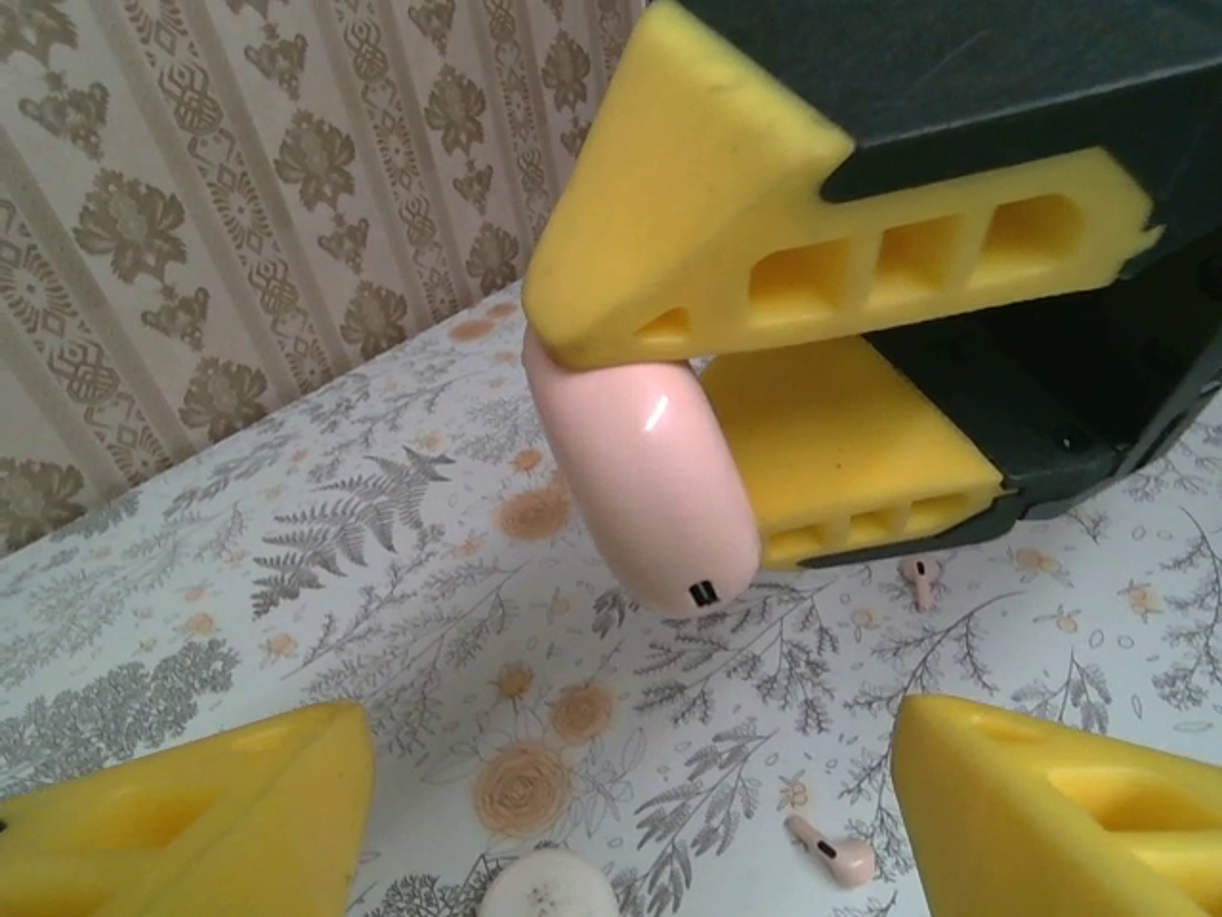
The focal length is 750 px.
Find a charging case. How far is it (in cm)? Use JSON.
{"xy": [640, 461], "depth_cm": 8.3}
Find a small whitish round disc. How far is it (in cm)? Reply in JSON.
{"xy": [548, 889], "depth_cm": 25.4}
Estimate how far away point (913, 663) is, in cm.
32.9
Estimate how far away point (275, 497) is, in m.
0.494
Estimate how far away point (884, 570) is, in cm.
37.5
